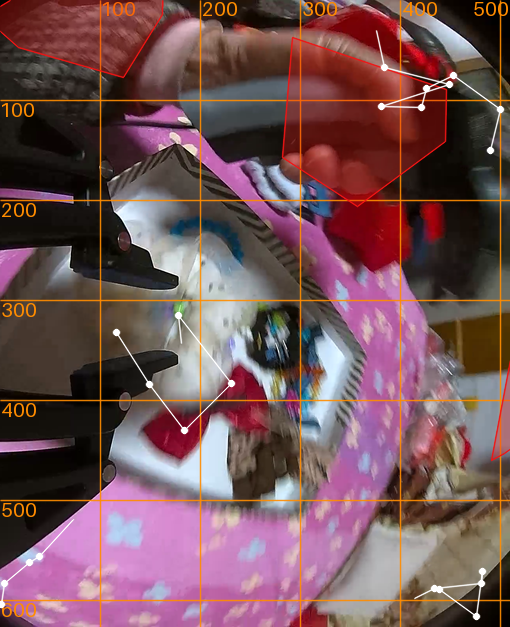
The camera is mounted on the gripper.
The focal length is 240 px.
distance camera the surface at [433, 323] Roughly 39.6 inches
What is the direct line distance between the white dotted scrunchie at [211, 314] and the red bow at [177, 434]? Roughly 3.6 inches
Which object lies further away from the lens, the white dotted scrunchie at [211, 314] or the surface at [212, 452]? The surface at [212, 452]
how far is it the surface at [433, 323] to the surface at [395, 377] Roughly 37.9 inches
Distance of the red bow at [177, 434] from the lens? Roughly 6.2 inches
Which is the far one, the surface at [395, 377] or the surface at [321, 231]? The surface at [395, 377]
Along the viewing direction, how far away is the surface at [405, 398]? Roughly 19.0 inches
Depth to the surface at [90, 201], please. Roughly 2.5 inches
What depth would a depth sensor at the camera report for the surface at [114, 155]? Roughly 6.5 inches
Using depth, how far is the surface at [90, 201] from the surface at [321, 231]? Roughly 12.7 inches
